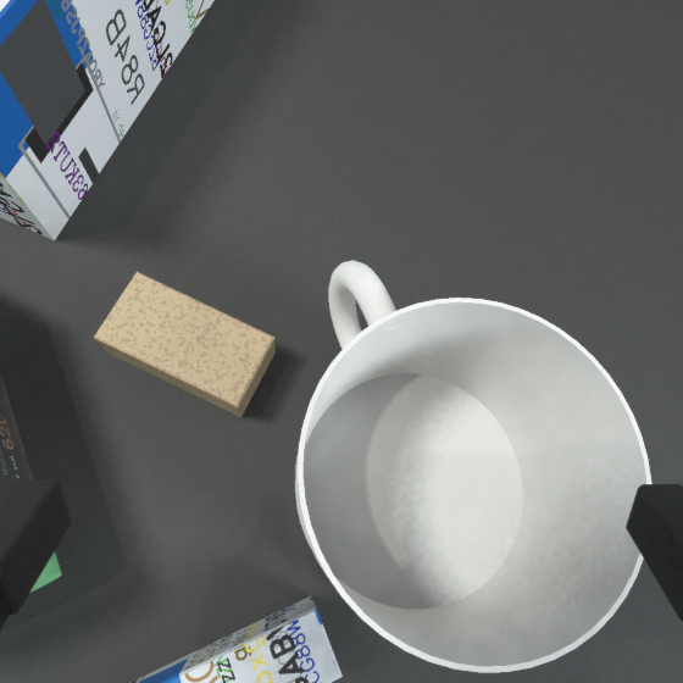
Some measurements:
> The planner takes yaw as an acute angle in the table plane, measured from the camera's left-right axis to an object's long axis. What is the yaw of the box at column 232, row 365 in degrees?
Around 25 degrees.
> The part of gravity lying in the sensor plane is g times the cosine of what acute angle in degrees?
Around 71 degrees.
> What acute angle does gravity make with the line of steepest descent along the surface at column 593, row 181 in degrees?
Around 90 degrees.
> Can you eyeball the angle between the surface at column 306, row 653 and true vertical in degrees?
Around 90 degrees.
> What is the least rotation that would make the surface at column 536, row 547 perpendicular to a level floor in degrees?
Around 2 degrees.
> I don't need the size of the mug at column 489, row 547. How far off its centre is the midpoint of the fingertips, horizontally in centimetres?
Around 4.2 cm.
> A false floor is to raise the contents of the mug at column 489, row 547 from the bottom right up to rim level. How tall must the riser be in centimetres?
Around 7.7 cm.
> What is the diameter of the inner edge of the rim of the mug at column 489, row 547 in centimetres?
Around 9.4 cm.
